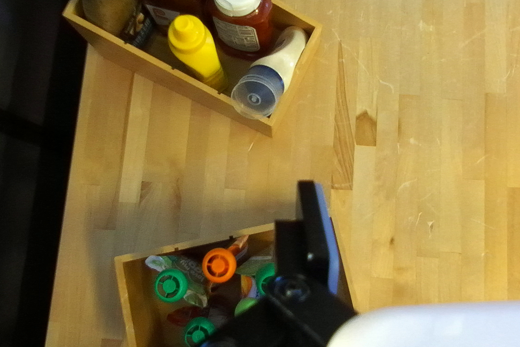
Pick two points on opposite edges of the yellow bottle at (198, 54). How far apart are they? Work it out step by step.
Physical size ≈ 3.9 cm
Endpoints: (186, 64), (213, 42)
Size in the image = √((213 - 186)² + (64 - 42)²) = 35 px
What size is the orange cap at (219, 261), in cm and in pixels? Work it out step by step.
Physical size ≈ 3.3 cm
Endpoints: (219, 247), (219, 282)
Size in the image = 282 - 247 = 35 px
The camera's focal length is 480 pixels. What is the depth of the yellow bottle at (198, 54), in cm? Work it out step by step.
Distance from the camera = focal length · physical size / size in the image = 480 · 3.9 / 35 = 53.5 cm
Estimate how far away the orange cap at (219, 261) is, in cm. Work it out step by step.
Distance from the camera = focal length · physical size / size in the image = 480 · 3.3 / 35 = 45.3 cm
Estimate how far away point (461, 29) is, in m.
0.660
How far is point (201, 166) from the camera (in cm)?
64.8
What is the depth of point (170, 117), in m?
0.661
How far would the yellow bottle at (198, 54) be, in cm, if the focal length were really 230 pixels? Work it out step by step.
Distance from the camera = focal length · physical size / size in the image = 230 · 3.9 / 35 = 25.6 cm
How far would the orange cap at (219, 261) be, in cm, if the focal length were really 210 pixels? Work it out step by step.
Distance from the camera = focal length · physical size / size in the image = 210 · 3.3 / 35 = 19.8 cm
